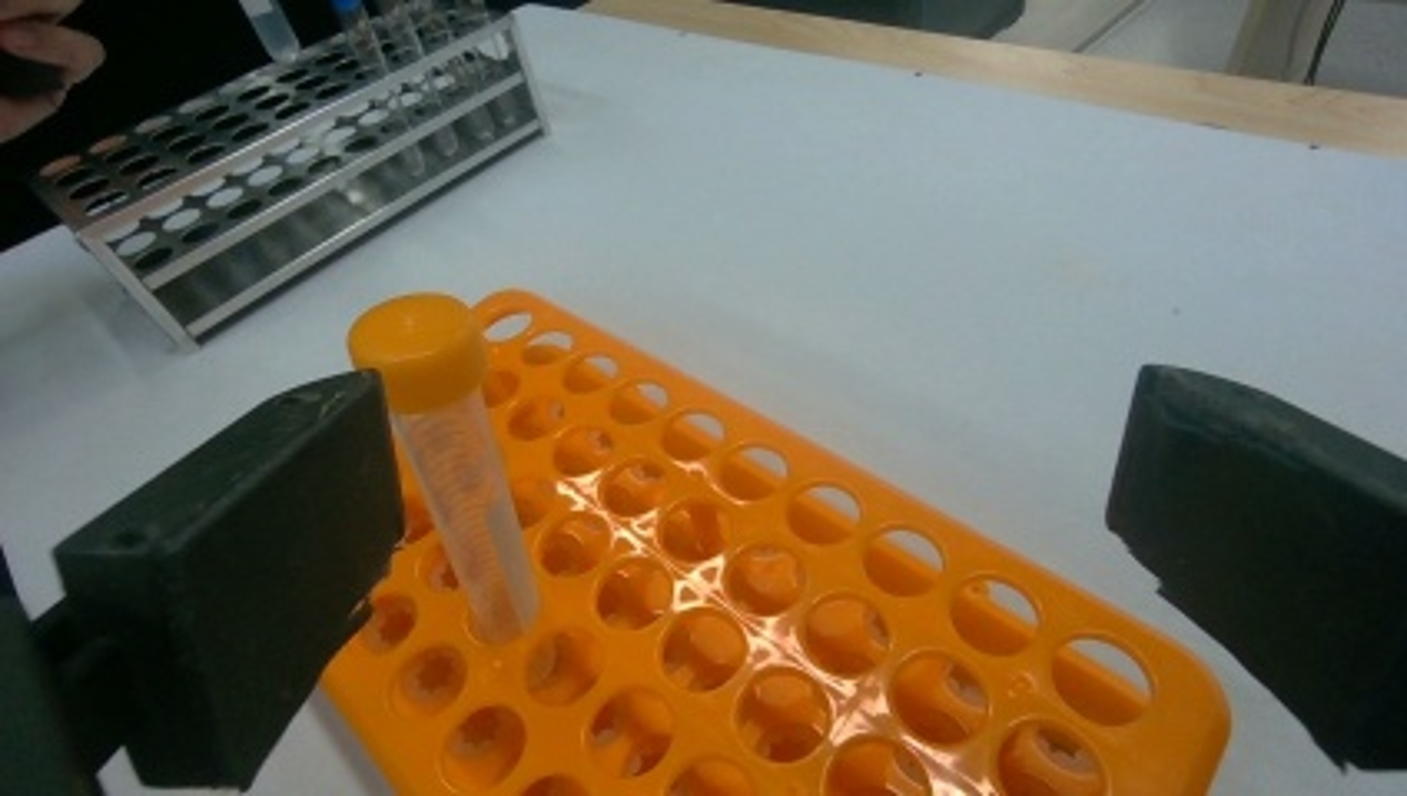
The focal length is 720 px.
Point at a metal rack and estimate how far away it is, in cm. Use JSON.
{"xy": [283, 157], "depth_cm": 37.4}
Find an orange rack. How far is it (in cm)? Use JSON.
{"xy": [731, 611], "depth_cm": 16.3}
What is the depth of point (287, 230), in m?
0.37
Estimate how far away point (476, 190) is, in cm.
42.3
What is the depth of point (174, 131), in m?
0.37
